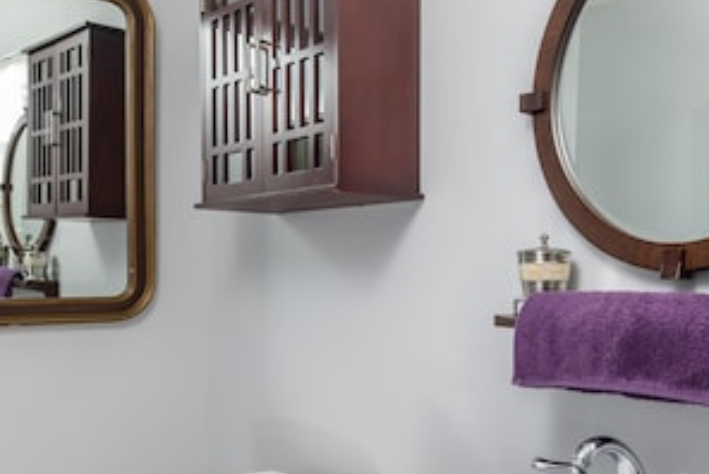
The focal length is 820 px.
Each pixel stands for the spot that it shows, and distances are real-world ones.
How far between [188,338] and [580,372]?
154cm

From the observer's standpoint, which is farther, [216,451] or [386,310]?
[216,451]

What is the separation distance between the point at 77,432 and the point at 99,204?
597 millimetres

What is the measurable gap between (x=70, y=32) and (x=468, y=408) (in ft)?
4.75

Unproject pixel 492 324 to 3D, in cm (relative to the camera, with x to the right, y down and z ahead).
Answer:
(27, 17, 161)

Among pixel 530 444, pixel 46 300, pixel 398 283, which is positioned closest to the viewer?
pixel 530 444

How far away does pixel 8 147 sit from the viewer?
7.28ft

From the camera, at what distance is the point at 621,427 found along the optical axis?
1.35 m

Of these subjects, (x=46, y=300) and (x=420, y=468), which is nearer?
(x=420, y=468)

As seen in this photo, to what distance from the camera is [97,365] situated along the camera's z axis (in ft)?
7.63

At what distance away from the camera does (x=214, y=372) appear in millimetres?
2503

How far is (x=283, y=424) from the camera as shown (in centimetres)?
220

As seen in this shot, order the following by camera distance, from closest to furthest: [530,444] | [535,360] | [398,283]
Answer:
[535,360] < [530,444] < [398,283]

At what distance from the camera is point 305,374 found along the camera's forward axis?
2134 mm

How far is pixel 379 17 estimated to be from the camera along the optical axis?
5.69 ft

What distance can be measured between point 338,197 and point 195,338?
89 centimetres

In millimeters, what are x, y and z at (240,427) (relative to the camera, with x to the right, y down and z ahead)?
(-312, 541, 2382)

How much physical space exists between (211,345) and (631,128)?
5.07 feet

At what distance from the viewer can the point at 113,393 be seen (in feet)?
7.68

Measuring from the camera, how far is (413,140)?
1.79 m

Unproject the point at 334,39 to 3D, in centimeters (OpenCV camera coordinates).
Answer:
(-3, -38, 168)

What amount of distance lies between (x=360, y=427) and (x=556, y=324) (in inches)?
33.2

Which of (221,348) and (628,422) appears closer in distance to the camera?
(628,422)
